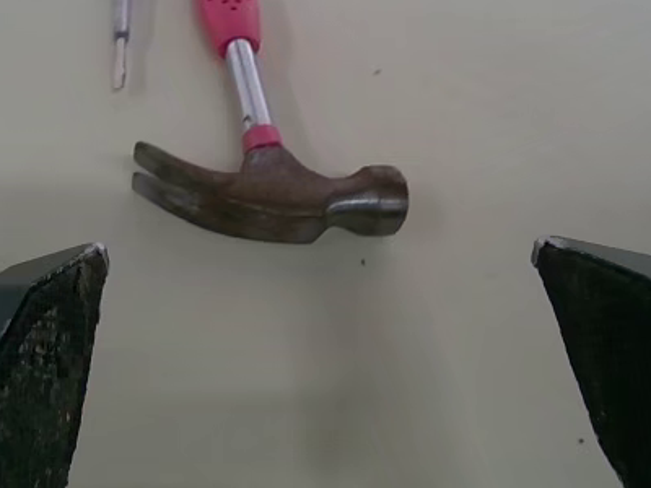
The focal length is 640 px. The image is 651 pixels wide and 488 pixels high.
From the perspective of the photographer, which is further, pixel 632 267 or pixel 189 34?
pixel 189 34

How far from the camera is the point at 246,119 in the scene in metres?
0.17

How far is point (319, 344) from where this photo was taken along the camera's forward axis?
0.14 metres

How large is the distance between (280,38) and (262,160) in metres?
0.06

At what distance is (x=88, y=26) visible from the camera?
0.18 metres

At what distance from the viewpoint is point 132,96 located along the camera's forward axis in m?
0.17

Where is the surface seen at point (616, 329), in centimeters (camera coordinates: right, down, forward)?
(3.7, 1.1, 8.6)

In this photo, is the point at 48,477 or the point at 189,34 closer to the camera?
the point at 48,477

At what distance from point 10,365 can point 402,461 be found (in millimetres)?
86

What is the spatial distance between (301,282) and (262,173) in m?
0.03

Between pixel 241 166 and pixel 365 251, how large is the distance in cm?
3.7

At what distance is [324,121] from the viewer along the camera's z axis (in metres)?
0.18

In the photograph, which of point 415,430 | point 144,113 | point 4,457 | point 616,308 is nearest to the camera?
point 4,457

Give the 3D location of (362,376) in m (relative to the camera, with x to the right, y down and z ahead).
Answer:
(0.007, 0.028, 0.138)

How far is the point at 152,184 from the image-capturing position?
148 mm

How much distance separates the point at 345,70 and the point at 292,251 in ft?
0.24

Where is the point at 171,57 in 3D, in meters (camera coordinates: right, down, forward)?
(-0.045, -0.055, 0.181)

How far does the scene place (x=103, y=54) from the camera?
0.571ft

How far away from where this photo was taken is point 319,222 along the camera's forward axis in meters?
0.15

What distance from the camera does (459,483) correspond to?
0.13m

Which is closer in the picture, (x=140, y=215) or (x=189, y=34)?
(x=140, y=215)

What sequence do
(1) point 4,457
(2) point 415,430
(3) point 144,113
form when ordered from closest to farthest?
(1) point 4,457
(2) point 415,430
(3) point 144,113

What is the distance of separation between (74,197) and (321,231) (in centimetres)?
5.8
